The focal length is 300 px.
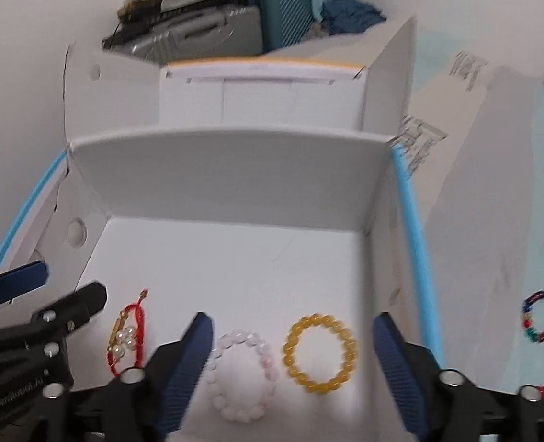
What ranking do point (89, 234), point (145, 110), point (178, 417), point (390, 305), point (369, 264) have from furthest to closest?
1. point (145, 110)
2. point (89, 234)
3. point (369, 264)
4. point (390, 305)
5. point (178, 417)

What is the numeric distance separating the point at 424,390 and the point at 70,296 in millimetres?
164

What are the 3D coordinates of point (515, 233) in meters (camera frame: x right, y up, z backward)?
(0.324, -0.009, -0.294)

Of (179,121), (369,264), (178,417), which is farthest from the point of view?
(179,121)

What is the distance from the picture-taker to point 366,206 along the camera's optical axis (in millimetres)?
278

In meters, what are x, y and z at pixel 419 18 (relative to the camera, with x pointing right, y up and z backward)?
(0.546, 0.806, -0.841)

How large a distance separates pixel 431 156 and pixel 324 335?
330 millimetres

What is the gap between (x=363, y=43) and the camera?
791 millimetres

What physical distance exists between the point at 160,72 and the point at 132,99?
99mm

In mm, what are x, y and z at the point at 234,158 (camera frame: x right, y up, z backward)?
(-34, 56, -260)

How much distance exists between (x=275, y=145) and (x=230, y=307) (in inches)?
5.92

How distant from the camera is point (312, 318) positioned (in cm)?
24.5

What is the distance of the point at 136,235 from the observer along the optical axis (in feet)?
1.075

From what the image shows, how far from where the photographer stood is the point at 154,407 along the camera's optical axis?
61 mm

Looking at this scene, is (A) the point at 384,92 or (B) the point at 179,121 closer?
(A) the point at 384,92

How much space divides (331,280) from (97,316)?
0.248m

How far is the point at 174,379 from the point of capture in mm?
72

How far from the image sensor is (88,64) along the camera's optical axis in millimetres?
273

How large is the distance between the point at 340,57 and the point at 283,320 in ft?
2.380

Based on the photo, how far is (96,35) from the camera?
25.03 inches

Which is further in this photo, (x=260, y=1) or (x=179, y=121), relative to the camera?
(x=260, y=1)

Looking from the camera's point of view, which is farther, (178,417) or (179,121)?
(179,121)

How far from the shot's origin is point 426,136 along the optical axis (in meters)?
0.445
